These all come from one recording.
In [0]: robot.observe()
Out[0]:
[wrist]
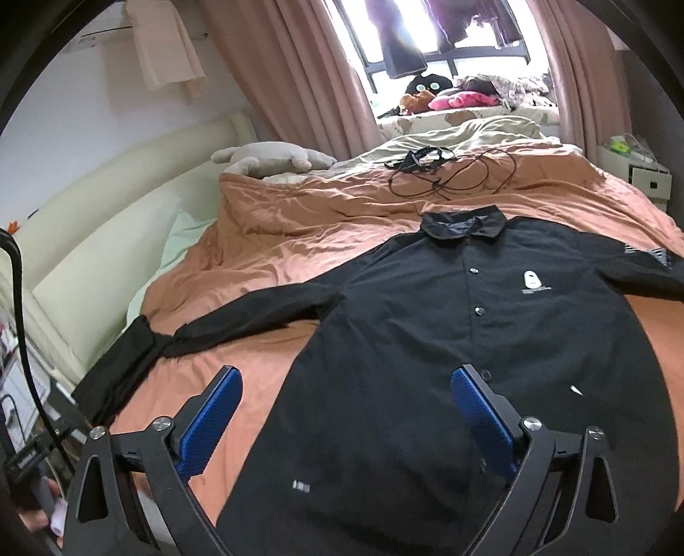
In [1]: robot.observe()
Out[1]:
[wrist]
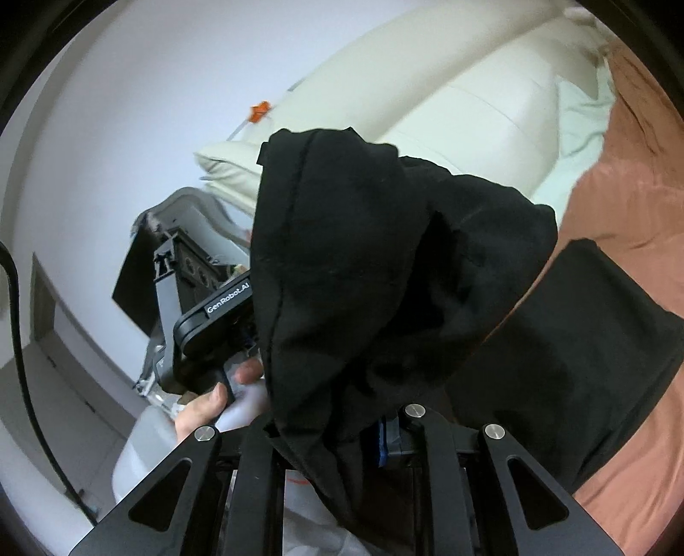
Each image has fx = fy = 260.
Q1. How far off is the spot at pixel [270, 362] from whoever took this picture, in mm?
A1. The camera is 73 mm from the spot at pixel [270, 362].

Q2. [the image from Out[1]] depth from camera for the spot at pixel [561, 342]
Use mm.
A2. The spot at pixel [561, 342] sits about 228 mm away.

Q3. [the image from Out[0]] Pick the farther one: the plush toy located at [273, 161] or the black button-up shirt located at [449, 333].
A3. The plush toy is further.

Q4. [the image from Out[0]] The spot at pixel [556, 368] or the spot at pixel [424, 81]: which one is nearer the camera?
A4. The spot at pixel [556, 368] is nearer.

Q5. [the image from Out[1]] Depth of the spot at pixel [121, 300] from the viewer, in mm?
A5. 657 mm, roughly.

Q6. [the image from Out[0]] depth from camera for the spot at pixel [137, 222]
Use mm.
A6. The spot at pixel [137, 222] sits about 819 mm away.

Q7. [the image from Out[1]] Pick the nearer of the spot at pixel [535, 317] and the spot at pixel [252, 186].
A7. The spot at pixel [535, 317] is the nearer one.

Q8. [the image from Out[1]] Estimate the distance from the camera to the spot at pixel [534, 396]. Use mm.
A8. The depth is 216 mm.

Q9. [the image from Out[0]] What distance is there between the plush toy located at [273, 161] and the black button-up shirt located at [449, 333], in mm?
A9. The distance is about 1006 mm.

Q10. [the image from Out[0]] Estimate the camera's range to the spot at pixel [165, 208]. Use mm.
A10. The camera is 937 mm from the spot at pixel [165, 208].

